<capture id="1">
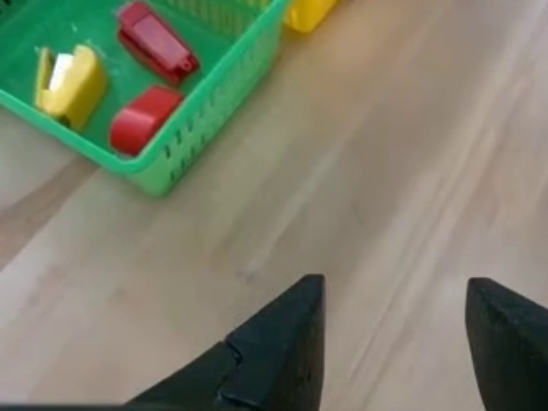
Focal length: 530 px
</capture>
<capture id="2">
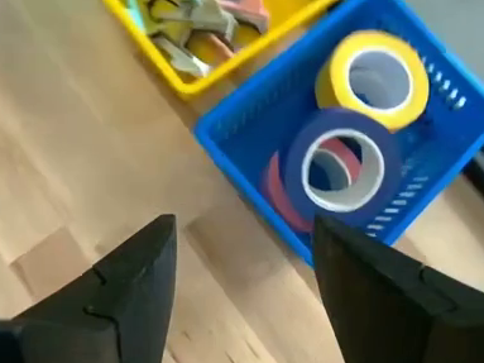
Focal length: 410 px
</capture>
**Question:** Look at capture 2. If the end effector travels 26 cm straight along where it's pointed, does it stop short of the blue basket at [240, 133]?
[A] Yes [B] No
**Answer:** [B]

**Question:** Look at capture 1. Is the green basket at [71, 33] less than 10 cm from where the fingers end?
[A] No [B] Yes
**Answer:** [A]

